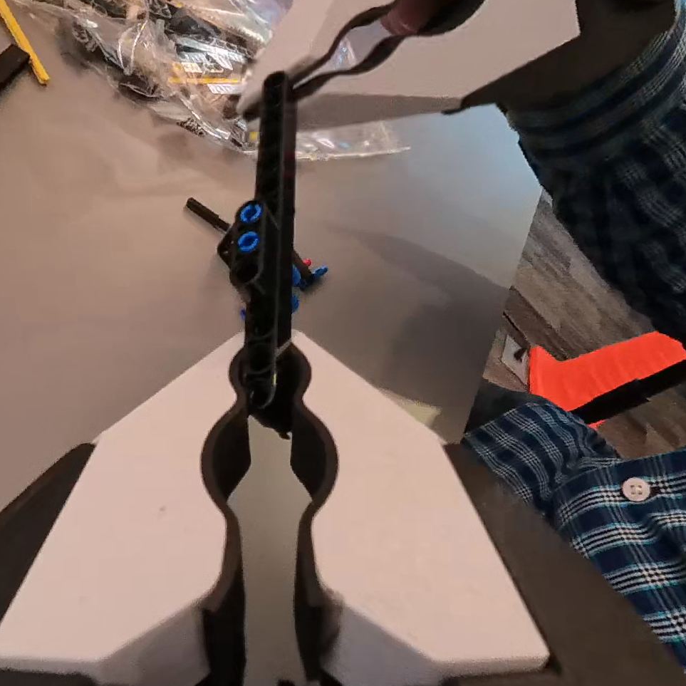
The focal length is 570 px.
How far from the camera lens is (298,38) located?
166 millimetres

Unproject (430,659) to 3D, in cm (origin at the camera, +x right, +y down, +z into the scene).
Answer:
(0.9, 3.5, 6.2)

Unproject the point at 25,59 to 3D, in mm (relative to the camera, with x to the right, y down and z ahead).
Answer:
(-146, -127, 257)

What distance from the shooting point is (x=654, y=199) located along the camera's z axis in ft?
1.14

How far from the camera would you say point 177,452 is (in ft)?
0.29

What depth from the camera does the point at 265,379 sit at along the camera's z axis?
0.12 m

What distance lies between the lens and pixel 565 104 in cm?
31.1

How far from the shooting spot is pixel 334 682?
0.20m

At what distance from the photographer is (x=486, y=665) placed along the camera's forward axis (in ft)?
0.20

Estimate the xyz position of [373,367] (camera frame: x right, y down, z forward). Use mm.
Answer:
(14, 15, 308)

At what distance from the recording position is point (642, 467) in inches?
11.12

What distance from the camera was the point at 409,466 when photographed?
91 mm
